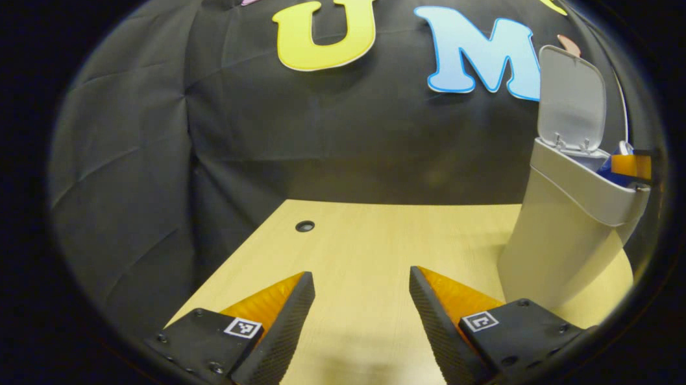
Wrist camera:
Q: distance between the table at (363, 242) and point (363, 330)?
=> 25.1 cm
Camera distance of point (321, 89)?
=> 49.2 cm
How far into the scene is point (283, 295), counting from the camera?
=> 10.9 cm
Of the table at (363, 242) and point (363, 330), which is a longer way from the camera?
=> the table at (363, 242)
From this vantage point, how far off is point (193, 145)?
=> 70.7 cm
